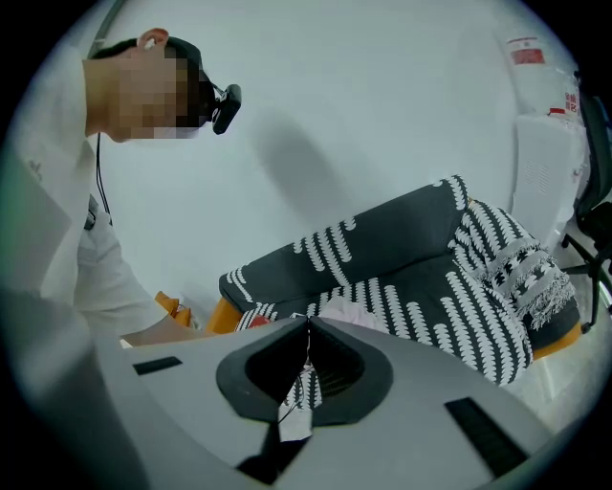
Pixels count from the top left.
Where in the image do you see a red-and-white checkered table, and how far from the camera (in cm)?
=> not visible
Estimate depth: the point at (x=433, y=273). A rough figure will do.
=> approximately 48 centimetres
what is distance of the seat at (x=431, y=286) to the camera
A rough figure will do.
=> approximately 45 centimetres
